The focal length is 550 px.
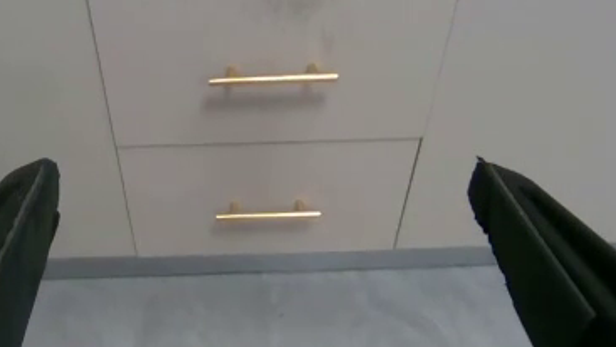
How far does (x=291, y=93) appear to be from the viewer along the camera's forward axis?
0.690 meters

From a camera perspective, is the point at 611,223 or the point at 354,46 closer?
the point at 354,46

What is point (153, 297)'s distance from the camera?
0.876m

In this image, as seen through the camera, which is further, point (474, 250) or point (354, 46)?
point (474, 250)

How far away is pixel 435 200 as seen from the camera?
2.810ft

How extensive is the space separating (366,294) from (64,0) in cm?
62.1

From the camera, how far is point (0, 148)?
2.240 feet

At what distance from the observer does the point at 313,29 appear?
2.082 feet

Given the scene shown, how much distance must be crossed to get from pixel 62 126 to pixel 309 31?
333 millimetres

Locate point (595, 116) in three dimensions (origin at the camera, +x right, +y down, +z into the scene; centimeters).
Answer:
(37.5, -7.5, 78.8)

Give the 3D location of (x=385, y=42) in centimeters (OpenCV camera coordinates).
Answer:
(8.7, -15.2, 66.2)

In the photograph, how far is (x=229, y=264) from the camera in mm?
900

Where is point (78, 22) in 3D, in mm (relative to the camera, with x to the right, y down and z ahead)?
(-255, -169, 583)

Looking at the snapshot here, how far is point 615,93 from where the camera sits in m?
0.766

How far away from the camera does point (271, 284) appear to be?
90.4 cm

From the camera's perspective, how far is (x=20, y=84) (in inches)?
24.57

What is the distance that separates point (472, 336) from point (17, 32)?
0.759 metres

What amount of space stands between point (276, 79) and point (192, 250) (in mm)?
344

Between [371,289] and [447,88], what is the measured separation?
0.358 m

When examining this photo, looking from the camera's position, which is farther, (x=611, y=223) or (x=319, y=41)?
(x=611, y=223)

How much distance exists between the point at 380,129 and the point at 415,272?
0.994 feet
